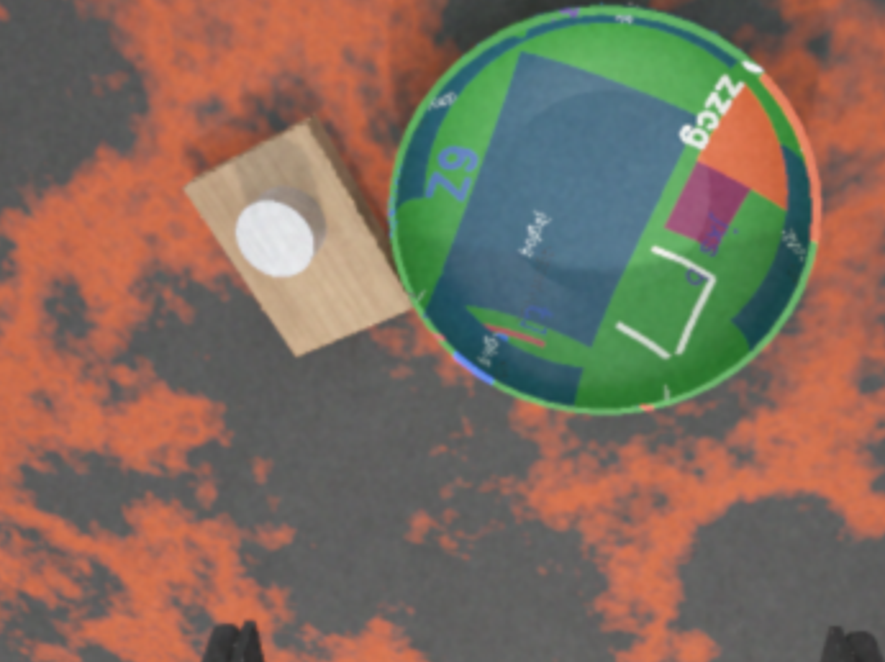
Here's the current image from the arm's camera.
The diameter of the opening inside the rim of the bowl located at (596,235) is 12.8 centimeters.
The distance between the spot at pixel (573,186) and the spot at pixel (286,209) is 9.7 centimeters.
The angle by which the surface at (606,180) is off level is 0 degrees.
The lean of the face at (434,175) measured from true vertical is 46 degrees.
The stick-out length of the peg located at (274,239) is 1.5 centimeters.
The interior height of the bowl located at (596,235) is 3.3 centimeters.
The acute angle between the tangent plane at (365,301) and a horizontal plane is 0 degrees.
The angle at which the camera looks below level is 60 degrees.
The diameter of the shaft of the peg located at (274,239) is 2.7 centimeters.
